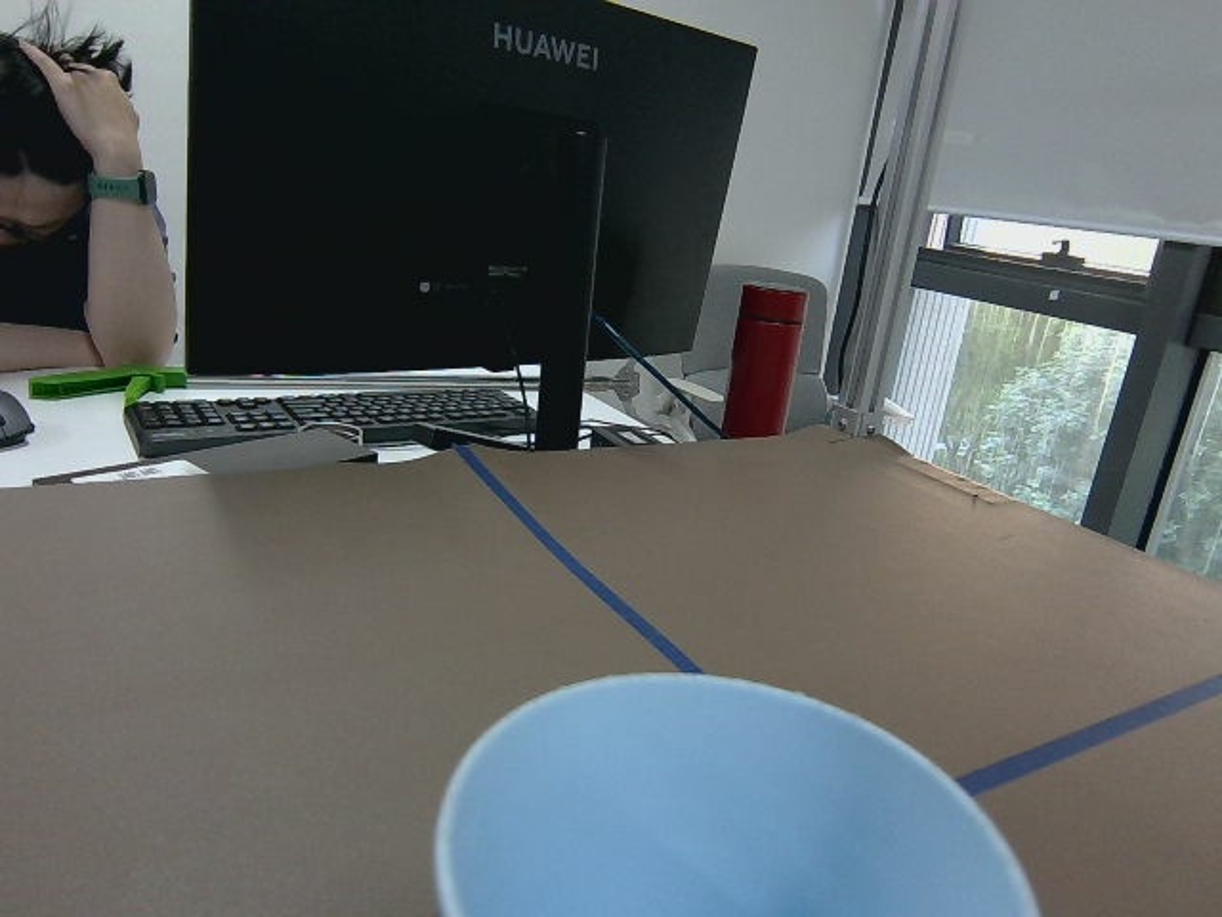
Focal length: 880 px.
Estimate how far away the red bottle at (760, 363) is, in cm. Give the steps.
Real size ≈ 6.1 cm
Endpoints: (732, 359), (796, 369)
Size in the image = √((796 − 732)² + (369 − 359)²) = 65 px
Depth = focal length × real size ÷ size in the image = 880 × 6.1 ÷ 65 = 82.6 cm
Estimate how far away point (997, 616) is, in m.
0.485
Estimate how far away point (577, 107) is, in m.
0.738
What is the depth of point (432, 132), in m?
0.668
